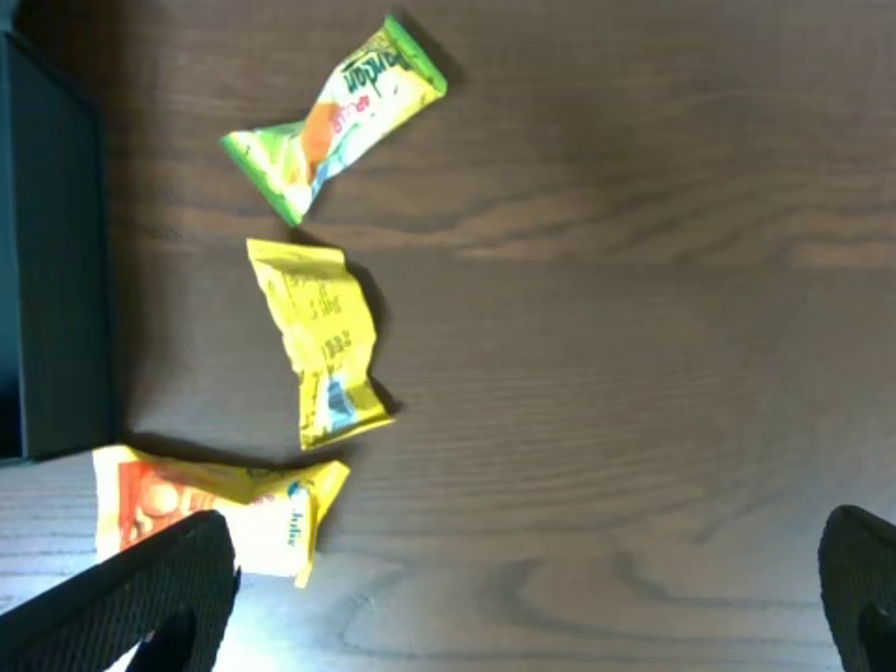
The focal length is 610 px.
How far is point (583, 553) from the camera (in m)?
0.365
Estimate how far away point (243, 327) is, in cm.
33.4
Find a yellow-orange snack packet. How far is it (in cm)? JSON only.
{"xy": [152, 488], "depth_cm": 28.9}
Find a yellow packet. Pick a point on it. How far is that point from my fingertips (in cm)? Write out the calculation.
Where the fingertips would meet: at (515, 555), depth: about 9.5 cm
Yellow packet: at (308, 282), depth: about 31.5 cm
Ahead = object depth - fingertip depth = 31.5 - 9.5 = 22.0 cm
Right of the fingertips: about -10.8 cm
Down from the fingertips: about -6.1 cm
Total distance = sqrt(ahead^2 + right^2 + down^2) = sqrt(22.0^2 + (-10.8)^2 + (-6.1)^2) = 25.3 cm
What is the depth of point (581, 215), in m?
0.382
